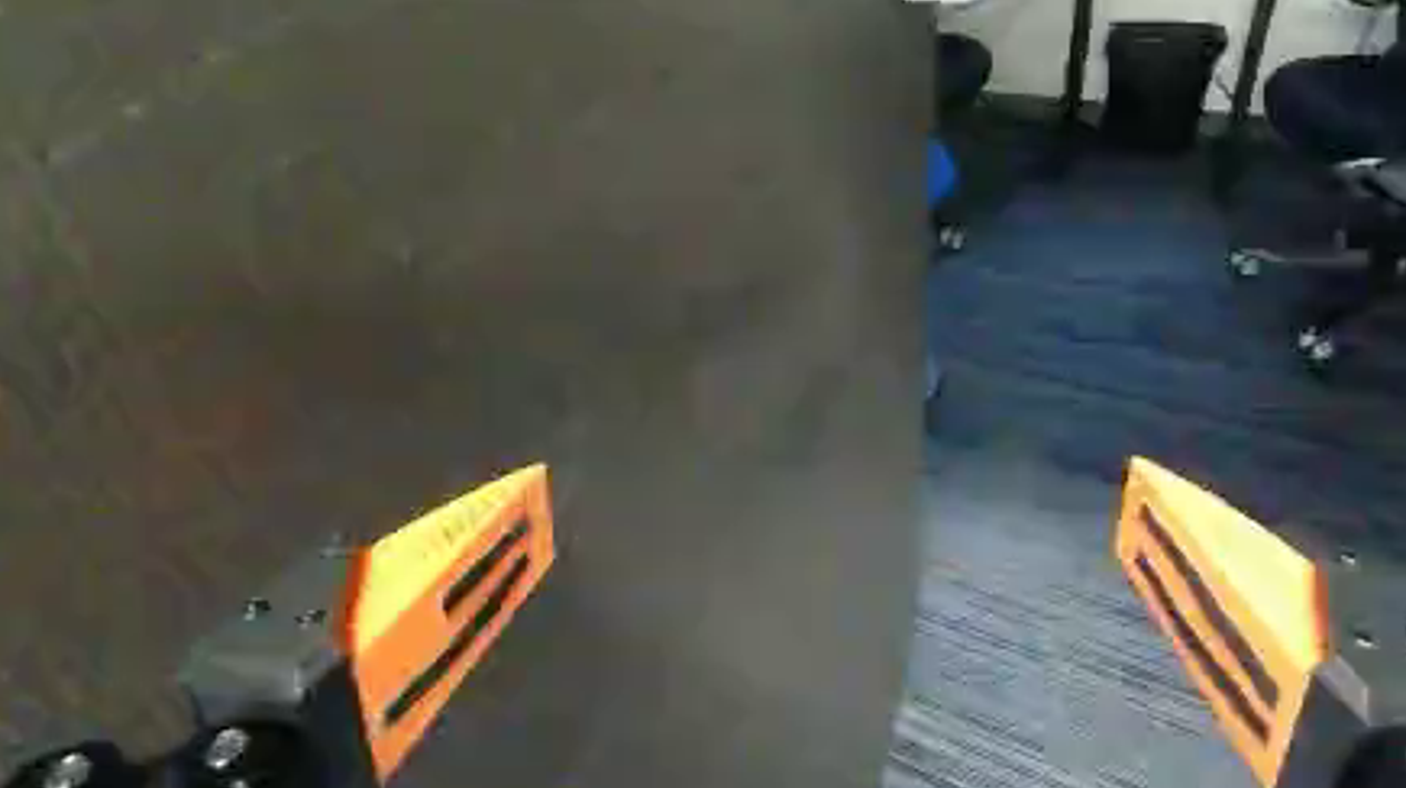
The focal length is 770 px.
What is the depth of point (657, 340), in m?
0.302
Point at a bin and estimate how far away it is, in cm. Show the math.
Pixel: (1161, 62)
Edges: (1162, 149), (1167, 23)
Span in pixels = sqrt((1167 - 1162)^2 + (149 - 23)^2) = 126 px
True span ≈ 41.9 cm
Depth = focal length * true span / span in pixels = 770 * 41.9 / 126 = 256.1 cm
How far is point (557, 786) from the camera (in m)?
0.278
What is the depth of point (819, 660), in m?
0.609
